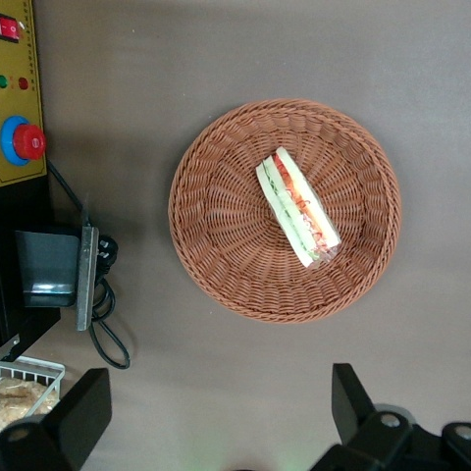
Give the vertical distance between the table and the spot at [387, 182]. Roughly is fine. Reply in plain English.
It's 6 cm up.
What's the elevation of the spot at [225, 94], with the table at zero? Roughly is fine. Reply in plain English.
Its height is 0 cm.
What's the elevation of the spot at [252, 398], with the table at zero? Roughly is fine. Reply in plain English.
It's 0 cm up.
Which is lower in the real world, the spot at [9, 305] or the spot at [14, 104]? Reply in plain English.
It's the spot at [14, 104].
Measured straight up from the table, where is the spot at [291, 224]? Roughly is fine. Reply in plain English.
It's 10 cm up.
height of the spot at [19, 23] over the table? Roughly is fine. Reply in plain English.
It's 4 cm up.
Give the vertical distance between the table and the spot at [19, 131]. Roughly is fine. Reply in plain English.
It's 7 cm up.
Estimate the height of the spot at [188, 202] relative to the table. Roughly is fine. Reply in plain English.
Its height is 4 cm.
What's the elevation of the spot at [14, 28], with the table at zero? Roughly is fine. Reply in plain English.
Its height is 5 cm.
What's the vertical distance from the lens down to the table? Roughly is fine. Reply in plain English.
The camera is at 52 cm.
